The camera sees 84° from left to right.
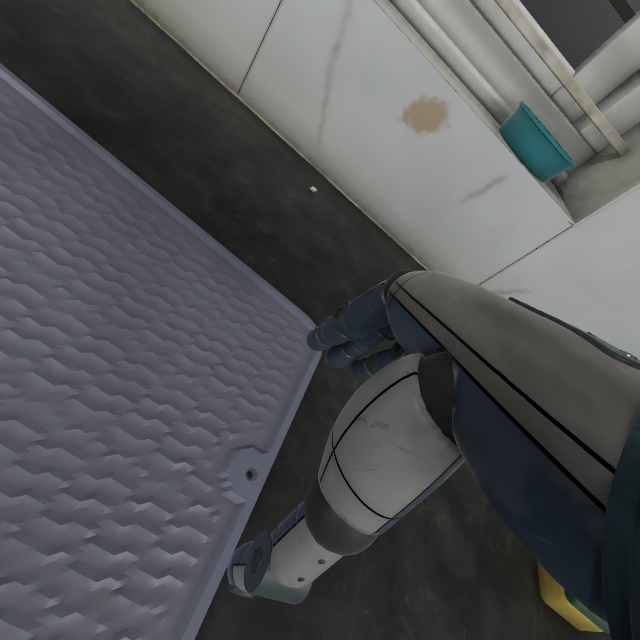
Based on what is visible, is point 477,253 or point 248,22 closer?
point 248,22

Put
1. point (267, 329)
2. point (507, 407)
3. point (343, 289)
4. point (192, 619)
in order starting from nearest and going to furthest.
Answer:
point (507, 407) → point (192, 619) → point (267, 329) → point (343, 289)

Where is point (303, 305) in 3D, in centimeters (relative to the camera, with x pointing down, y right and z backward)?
(-1.4, -1.6, -34.9)

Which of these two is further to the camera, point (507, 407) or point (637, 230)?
point (637, 230)

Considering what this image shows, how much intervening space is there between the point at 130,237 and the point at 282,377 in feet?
0.522

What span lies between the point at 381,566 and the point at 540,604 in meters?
0.205

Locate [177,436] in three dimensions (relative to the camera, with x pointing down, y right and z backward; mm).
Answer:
(72, -88, -218)

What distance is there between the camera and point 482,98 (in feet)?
1.666

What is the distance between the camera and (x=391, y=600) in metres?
0.250

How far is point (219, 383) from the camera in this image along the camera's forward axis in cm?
25.1

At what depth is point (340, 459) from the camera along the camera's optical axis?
8.8 centimetres

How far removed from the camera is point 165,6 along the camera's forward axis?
17.14 inches

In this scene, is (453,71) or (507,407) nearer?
(507,407)

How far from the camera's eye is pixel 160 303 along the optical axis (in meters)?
0.256

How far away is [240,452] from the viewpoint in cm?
23.4

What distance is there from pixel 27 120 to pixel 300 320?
10.31 inches

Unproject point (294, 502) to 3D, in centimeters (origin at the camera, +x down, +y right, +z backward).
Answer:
(12.6, -1.8, -24.4)

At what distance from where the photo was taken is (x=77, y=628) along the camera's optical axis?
15.5 cm

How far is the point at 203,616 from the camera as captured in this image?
18.1 centimetres

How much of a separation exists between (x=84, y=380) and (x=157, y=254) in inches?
4.44

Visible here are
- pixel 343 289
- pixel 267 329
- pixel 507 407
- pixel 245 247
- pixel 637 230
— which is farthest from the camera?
pixel 637 230

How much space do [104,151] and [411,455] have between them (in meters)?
0.338

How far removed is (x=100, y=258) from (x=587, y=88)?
0.667m
